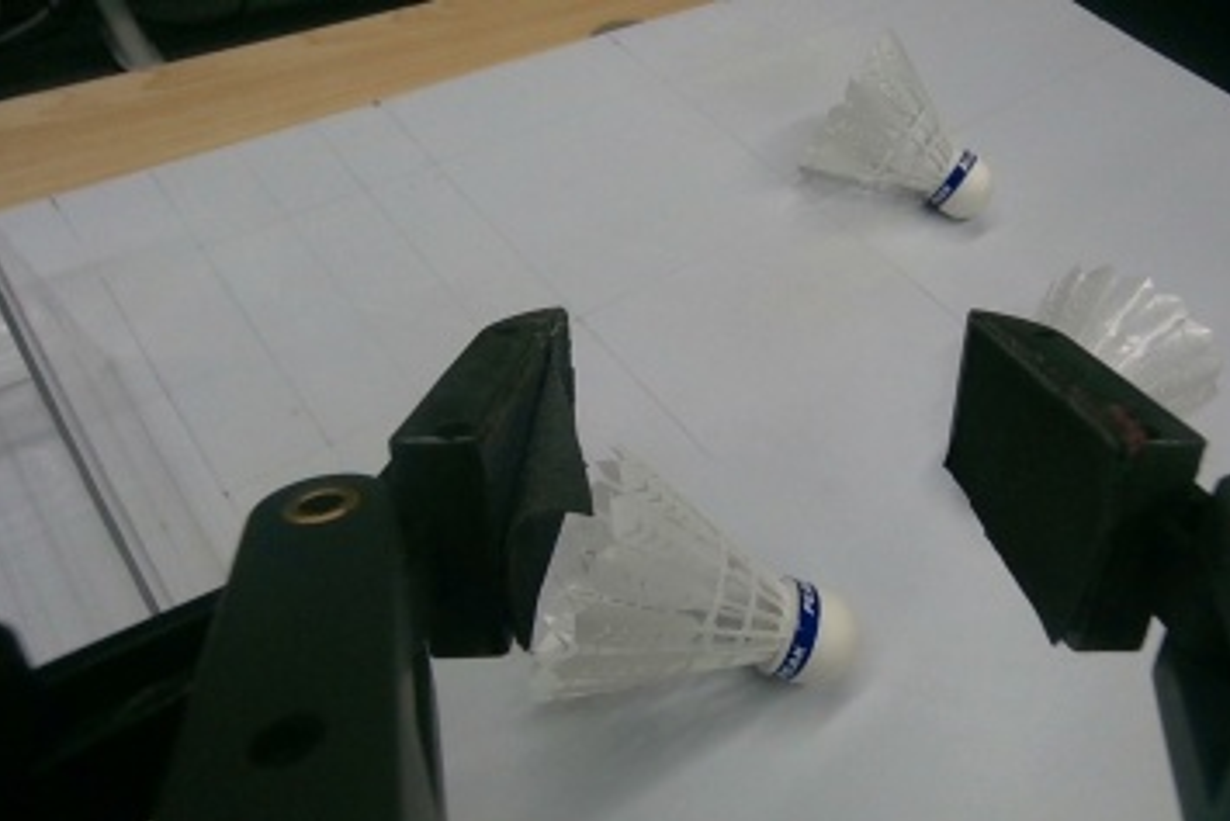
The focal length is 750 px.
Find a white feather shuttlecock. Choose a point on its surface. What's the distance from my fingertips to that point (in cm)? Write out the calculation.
Where the fingertips would meet: pixel (761, 383), depth ≈ 10.8 cm
White feather shuttlecock: pixel (1127, 320), depth ≈ 23.3 cm
Ahead = object depth - fingertip depth = 23.3 - 10.8 = 12.5 cm
Right of the fingertips ≈ 11.9 cm
Down from the fingertips ≈ -2.5 cm
Straight-line distance = √(ahead² + right² + down²) = √(12.5² + 11.9² + (-2.5)²) = 17.4 cm
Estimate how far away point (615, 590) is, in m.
0.159
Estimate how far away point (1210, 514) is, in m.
0.076
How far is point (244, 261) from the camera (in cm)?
26.4
